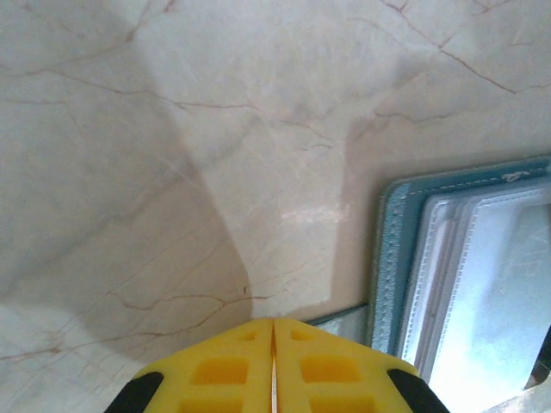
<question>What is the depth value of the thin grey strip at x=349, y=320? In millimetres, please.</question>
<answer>About 106 mm from the camera.</answer>
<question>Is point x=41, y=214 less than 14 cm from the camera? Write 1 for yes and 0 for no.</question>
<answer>1</answer>
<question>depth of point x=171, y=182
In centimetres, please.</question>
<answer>About 7.2 cm.</answer>
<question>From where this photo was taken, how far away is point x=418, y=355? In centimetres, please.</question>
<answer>11.7 cm from the camera.</answer>
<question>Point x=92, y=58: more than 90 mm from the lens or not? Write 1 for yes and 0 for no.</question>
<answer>0</answer>
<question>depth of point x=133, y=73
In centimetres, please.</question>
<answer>Point x=133, y=73 sits about 6.2 cm away.</answer>
